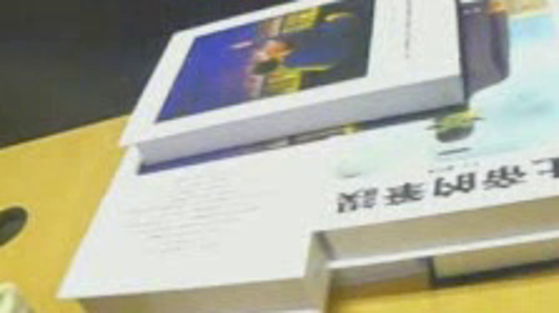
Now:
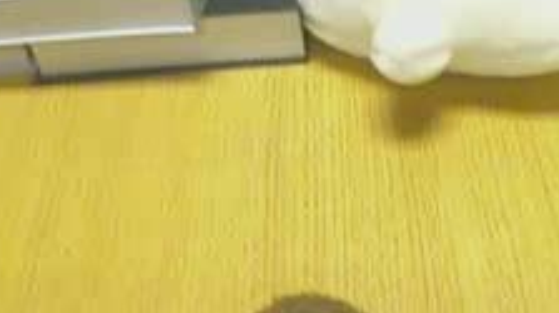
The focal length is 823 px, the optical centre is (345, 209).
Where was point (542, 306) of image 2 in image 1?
out of view
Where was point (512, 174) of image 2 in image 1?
out of view
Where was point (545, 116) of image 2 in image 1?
out of view
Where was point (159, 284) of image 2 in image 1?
out of view
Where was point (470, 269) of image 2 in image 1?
out of view
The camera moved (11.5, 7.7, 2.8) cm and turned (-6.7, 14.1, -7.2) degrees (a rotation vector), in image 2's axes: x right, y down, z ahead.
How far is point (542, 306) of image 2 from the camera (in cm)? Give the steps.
Match in image 1: out of view, so can't triangulate
Depth ≈ 32.5 cm
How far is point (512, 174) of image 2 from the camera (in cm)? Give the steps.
Match in image 1: out of view, so can't triangulate
Depth ≈ 37.5 cm
